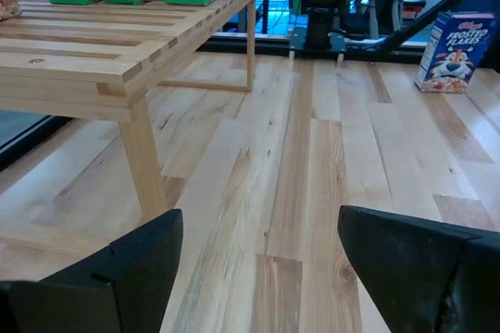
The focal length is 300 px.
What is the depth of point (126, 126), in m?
0.169
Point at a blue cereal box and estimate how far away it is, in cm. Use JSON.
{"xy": [463, 30], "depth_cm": 47.2}
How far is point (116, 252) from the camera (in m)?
0.072
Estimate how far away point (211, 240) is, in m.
0.283
